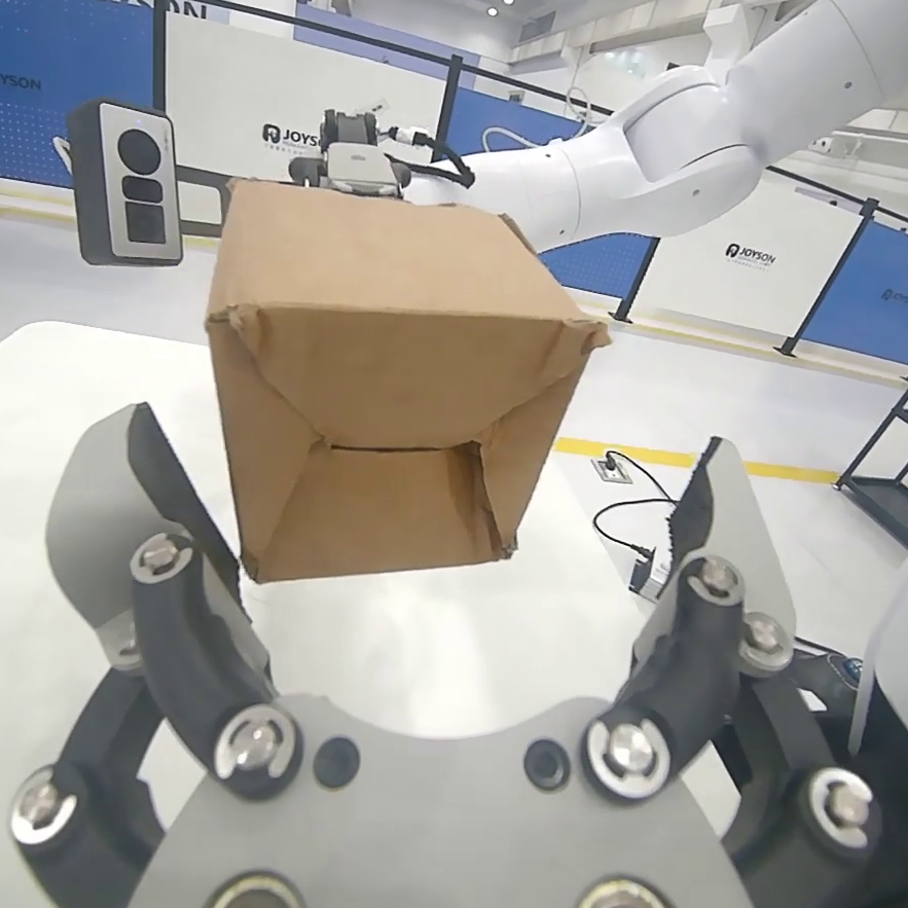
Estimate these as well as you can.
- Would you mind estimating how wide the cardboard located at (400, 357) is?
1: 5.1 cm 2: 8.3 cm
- 2: 8.3 cm
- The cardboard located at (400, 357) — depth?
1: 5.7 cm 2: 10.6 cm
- 2: 10.6 cm
